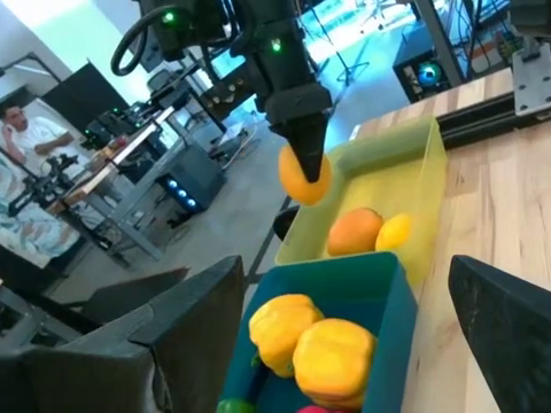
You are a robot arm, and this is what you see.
Looking at this photo, what's the depth of the lemon located at [396, 231] (feet)?
Answer:
Looking through the camera, the lemon located at [396, 231] is about 1.3 ft away.
Looking at this photo, what's the depth of the person located at [25, 130] (feet)?
Answer:
Looking through the camera, the person located at [25, 130] is about 10.6 ft away.
Looking at this photo, what's the depth of point [187, 204] (feet)?
Answer:
Looking through the camera, point [187, 204] is about 11.7 ft away.
Looking at this photo, what's the depth of point [163, 22] (feet)?
Answer:
Looking through the camera, point [163, 22] is about 1.1 ft away.
Looking at this photo, what's the depth of point [52, 165] (feet)?
Answer:
Looking through the camera, point [52, 165] is about 10.6 ft away.
Looking at this photo, what's the depth of point [362, 86] (feet)?
Answer:
Looking through the camera, point [362, 86] is about 11.5 ft away.
Give the depth of point [212, 202] relative to the camera. I need it in feet.
Answer:
From where the picture was taken, point [212, 202] is about 11.9 ft away.
